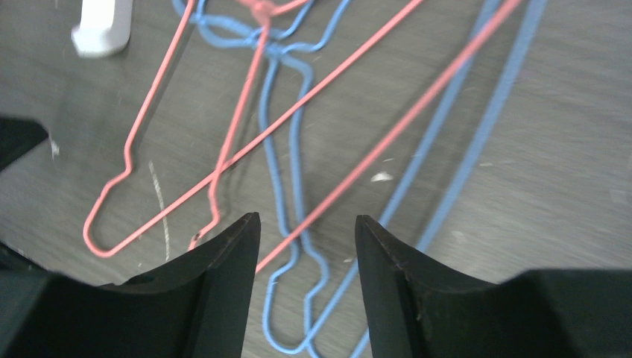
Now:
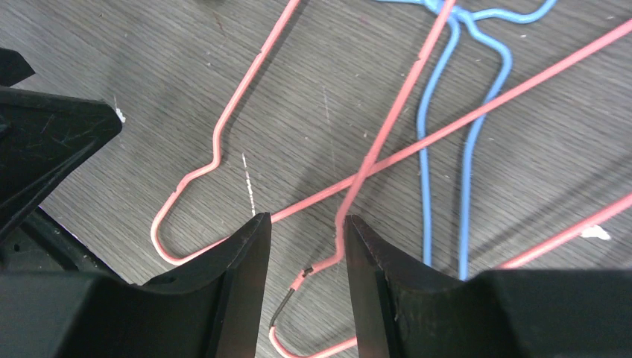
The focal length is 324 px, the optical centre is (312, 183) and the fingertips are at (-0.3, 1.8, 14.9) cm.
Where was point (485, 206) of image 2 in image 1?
[315, 170]
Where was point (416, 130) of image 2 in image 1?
[260, 126]
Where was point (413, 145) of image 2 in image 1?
[259, 136]
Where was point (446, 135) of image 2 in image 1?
[278, 126]
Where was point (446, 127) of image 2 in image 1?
[277, 120]
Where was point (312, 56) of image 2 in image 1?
[190, 86]
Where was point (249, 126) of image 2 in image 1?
[152, 140]
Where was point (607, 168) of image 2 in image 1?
[380, 133]
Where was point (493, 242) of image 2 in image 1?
[323, 194]
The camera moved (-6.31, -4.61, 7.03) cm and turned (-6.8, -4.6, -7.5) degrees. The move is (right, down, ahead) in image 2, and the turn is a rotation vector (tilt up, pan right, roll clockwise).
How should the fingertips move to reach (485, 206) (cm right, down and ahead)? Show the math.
Match in image 1: (315, 170)
Lens distortion: small
Corrected for the turn = (315, 170) rotated by (6.8, 4.6, 7.5) degrees = (345, 133)
Disparity in x = 345 - 485 = -140 px
Pixels from centre = 345 - 312 = 33 px
Depth = (focal length * move right - pixels from centre * move ahead) / disparity = (324 * (-6.31) - 33 * 7.03) / (-140) = (-2044.44 - 231.99) / (-140) = -2276.43 / (-140) = 16.3 cm
Right of the camera ≈ 8.9 cm
Down from the camera ≈ 1.2 cm
Offset = (right, down, depth) - fingertips = (8.9, 1.2, 16.3) - (-0.3, 1.8, 14.9) = (9.2, -0.6, 1.4) cm
Between the fingers? no
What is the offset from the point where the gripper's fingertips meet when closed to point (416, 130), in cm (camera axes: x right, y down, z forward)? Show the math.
Match in image 1: (260, 126)
Lens distortion: small
Corrected for the turn = (260, 126) rotated by (6.8, 4.6, 7.5) degrees = (296, 81)
Disparity in x = 296 - 416 = -120 px
Pixels from centre = 296 - 312 = -16 px
Depth = (focal length * move right - pixels from centre * move ahead) / disparity = (324 * (-6.31) - (-16) * 7.03) / (-120) = (-2044.44 - (-112.48)) / (-120) = -1931.96 / (-120) = 16.1 cm
Right of the camera = (x - centre x) * depth / focal length = (416 - 312) * 16.1 / 324 = 5.2 cm
Down from the camera = (y - centre y) * depth / focal length = (130 - 183) * 16.1 / 324 = -2.6 cm
Offset = (right, down, depth) - fingertips = (5.2, -2.6, 16.1) - (-0.3, 1.8, 14.9) = (5.5, -4.4, 1.2) cm
Between the fingers? no
